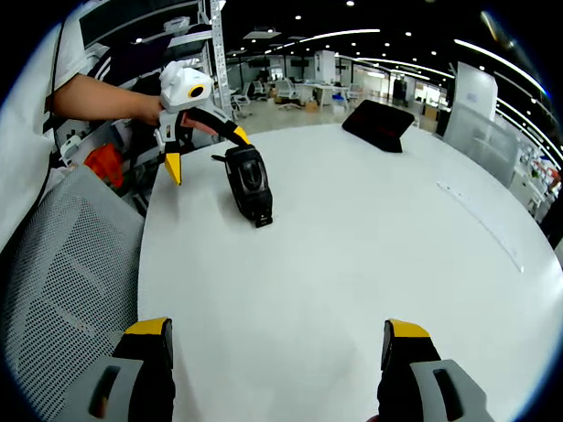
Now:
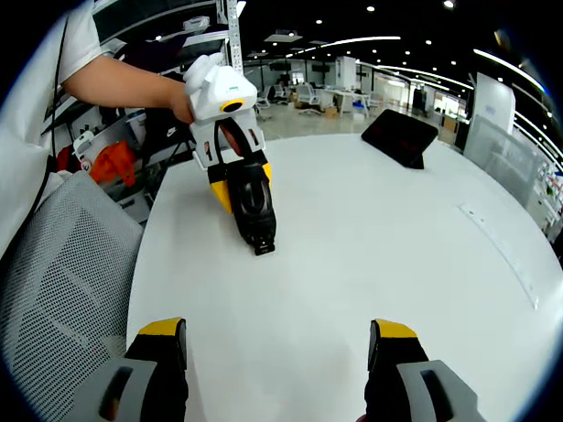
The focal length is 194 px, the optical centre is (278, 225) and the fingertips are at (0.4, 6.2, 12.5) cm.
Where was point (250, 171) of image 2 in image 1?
[246, 154]
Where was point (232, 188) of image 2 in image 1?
[233, 168]
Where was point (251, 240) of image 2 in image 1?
[251, 215]
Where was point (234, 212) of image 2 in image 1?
[234, 191]
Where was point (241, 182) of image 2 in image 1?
[240, 163]
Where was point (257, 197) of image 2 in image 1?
[256, 175]
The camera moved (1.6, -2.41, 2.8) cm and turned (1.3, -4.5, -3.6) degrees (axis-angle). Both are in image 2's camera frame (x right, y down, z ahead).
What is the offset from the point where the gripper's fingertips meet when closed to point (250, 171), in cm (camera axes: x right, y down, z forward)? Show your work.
Match in image 1: (246, 154)
Lens distortion: small
With the camera's turn undone = (246, 154) rotated by (-1.3, 4.5, 3.6) degrees = (266, 158)
Shift in x = 266 - 250 = 16 px
Pixels from centre = 266 - 278 = -12 px
Depth = (focal length · move right - pixels from centre · move ahead) / shift = (194 · 1.6 - (-12) · 2.8) / 16 = (310.4 - (-33.6)) / 16 = 344 / 16 = 21.5 cm
Right of the camera ≈ -3.2 cm
Down from the camera ≈ -6.1 cm
From the fingertips = (right, down, depth) - fingertips = (-3.2, -6.1, 21.5) - (0.4, 6.2, 12.5) = (-3.6, -12.3, 9.0) cm
Is that point where the fingertips would close? no
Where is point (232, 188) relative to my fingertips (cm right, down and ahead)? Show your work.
Match in image 1: (233, 168)
Lens distortion: too large to triangulate
Depth ≈ 22.2 cm
Right of the camera ≈ -5.4 cm
Down from the camera ≈ -4.4 cm
From the fingertips = (right, down, depth) - fingertips = (-5.4, -4.4, 22.2) - (0.4, 6.2, 12.5) = (-5.8, -10.6, 9.7) cm
Is that point where the fingertips would close? no
